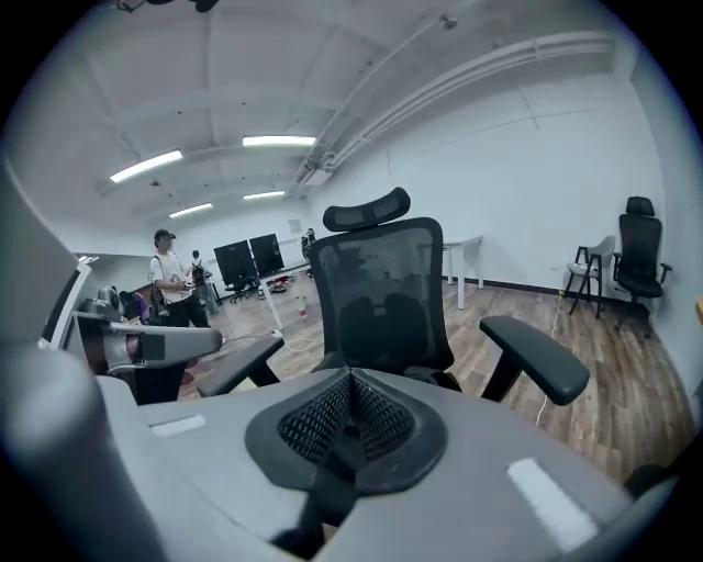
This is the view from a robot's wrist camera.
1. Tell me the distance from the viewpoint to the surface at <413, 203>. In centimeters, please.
Approx. 274 cm.
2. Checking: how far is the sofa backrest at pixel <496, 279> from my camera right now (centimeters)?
This photo doesn't show any sofa backrest.
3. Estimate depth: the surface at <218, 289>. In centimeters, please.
Approx. 455 cm.
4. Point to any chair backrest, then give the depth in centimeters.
<386, 295>, 59 cm
